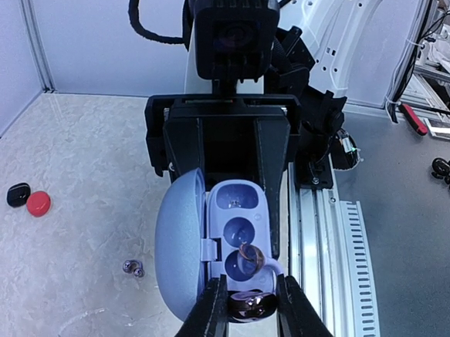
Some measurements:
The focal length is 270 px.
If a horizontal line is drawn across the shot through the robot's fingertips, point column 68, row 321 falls below it.
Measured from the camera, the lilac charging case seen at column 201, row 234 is 9.5 cm away.
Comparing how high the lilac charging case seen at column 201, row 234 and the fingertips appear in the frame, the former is higher.
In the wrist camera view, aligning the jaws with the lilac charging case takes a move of 1.8 cm left and 1.8 cm up.
